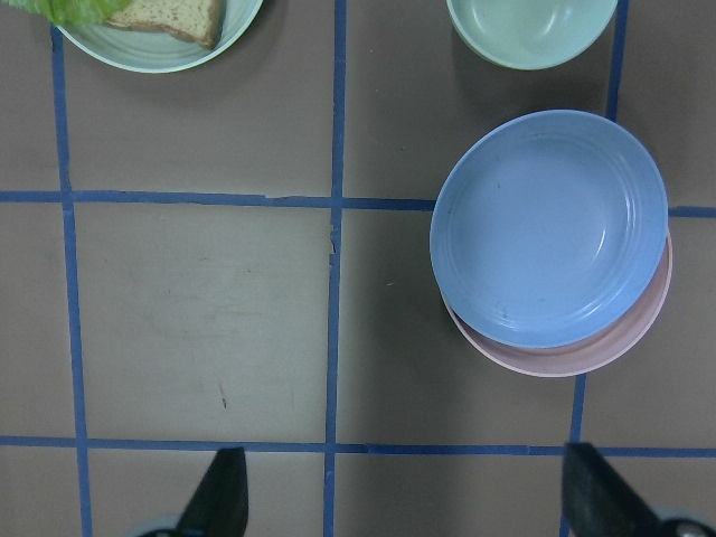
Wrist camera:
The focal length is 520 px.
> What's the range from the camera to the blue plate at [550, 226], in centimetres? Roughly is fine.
48 cm
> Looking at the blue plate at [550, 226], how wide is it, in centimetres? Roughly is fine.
20 cm
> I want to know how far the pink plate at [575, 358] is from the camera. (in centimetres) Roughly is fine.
48 cm
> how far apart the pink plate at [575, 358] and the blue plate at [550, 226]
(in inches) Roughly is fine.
5 in
